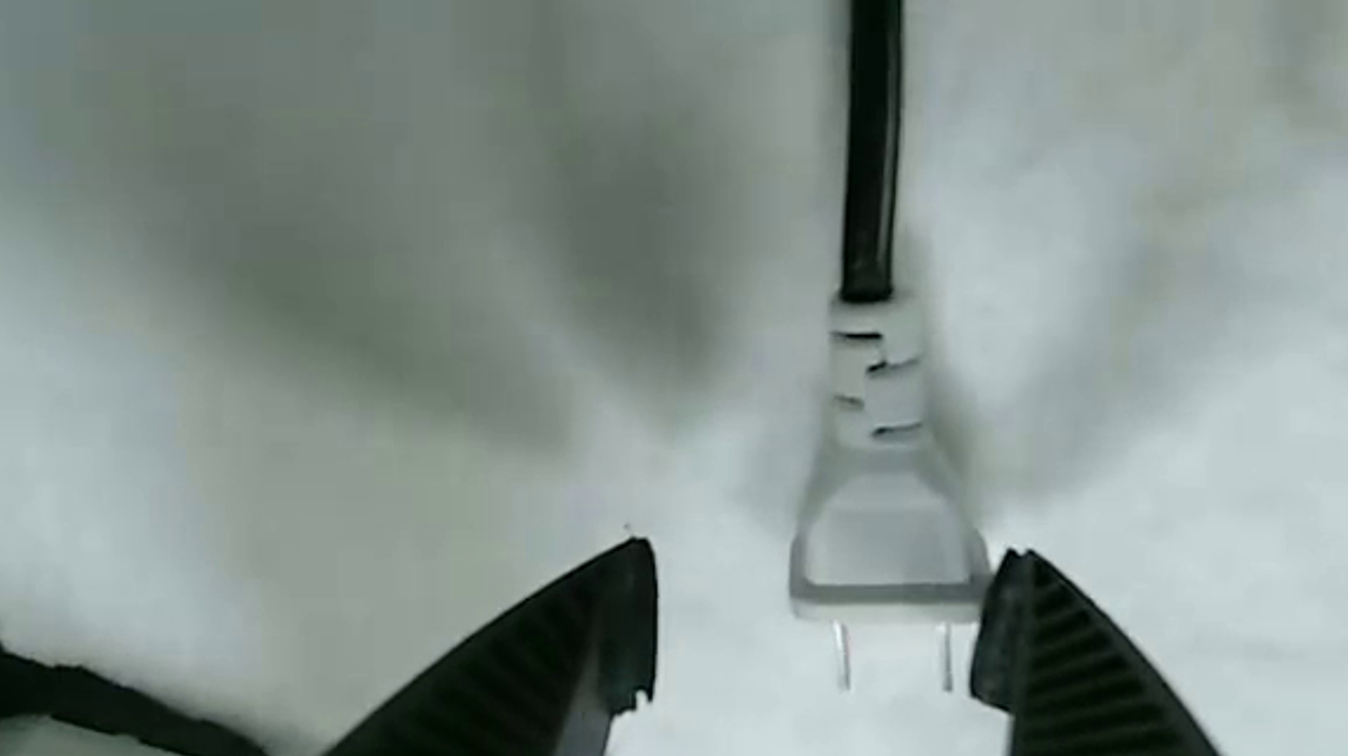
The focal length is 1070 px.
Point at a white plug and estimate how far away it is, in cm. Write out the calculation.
Pixel: (889, 552)
Endpoints: (890, 300), (890, 622)
Apparent size = 622 - 300 = 322 px
Real size ≈ 3.9 cm
Depth = focal length × real size / apparent size = 1070 × 3.9 / 322 = 13.0 cm
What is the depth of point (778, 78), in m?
0.11
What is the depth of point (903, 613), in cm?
12.9
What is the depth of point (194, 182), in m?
0.12
